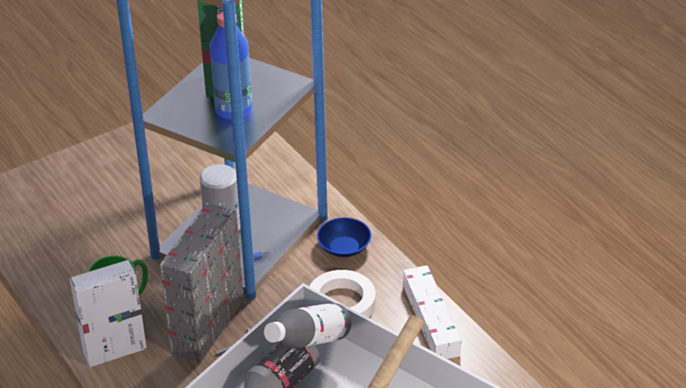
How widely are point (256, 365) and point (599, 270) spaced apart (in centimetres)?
150.8

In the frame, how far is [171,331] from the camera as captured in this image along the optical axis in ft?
7.864

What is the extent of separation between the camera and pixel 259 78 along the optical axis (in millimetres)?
2499

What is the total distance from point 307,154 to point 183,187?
48.87 inches

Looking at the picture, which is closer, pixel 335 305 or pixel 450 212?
pixel 335 305

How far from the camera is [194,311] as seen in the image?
2341mm

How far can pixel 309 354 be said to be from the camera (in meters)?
2.351

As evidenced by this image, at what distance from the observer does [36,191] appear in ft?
9.050

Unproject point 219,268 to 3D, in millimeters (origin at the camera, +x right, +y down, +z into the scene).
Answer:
(-200, 121, 2394)

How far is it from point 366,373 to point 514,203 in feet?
4.944

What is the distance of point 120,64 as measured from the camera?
4.321m

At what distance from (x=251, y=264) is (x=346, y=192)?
1.396 meters

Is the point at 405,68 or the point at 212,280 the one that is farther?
the point at 405,68

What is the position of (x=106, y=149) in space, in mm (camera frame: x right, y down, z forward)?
(-458, -87, 2854)

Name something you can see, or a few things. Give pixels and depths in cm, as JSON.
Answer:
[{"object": "box", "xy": [432, 312], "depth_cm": 244.6}]

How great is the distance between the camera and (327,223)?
103.73 inches

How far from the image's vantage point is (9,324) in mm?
3508
